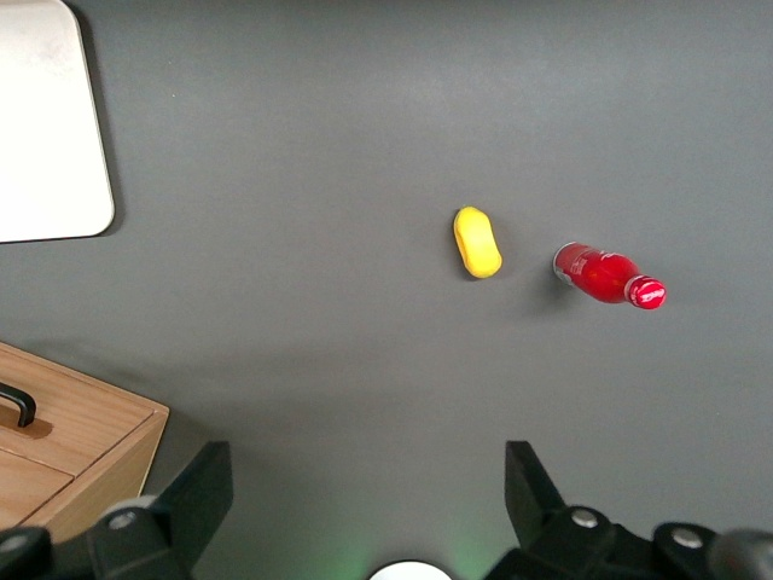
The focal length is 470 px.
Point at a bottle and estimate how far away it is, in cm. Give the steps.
Position in the image: (608, 277)
Opposite edges: (603, 301), (616, 254)
Apparent size = √((616 - 603)² + (301 - 254)²) = 49 px
Physical size ≈ 5.1 cm
Depth = focal length × physical size / apparent size = 470 × 5.1 / 49 = 48.9 cm
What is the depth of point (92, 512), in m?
0.486
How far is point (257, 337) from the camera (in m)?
0.597
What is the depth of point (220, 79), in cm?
53.4
